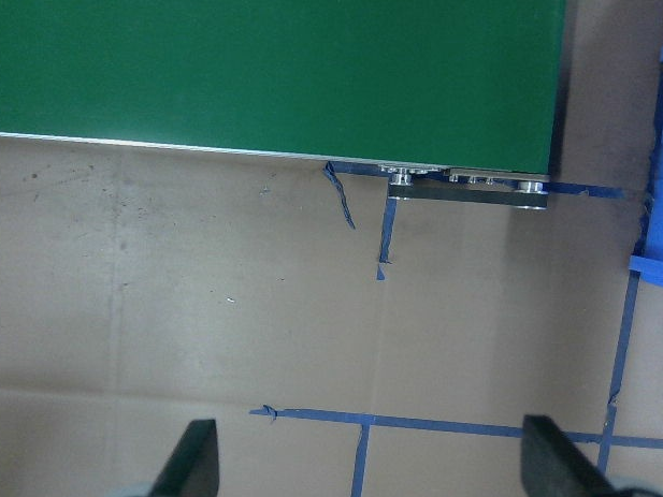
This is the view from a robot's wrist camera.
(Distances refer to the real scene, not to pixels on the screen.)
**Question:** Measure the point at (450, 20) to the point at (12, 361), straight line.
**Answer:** About 49.7 cm apart.

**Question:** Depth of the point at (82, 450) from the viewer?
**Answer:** Roughly 48.7 cm from the viewpoint.

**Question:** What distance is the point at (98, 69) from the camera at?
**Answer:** Maybe 38.3 cm.

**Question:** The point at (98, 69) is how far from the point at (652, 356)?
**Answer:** The distance is about 55.6 cm.

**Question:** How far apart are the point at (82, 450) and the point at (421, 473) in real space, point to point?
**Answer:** Estimated: 33.4 cm.

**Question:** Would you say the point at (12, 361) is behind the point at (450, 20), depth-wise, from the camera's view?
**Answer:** yep

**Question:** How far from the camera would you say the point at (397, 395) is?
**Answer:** Estimated at 48.3 cm.

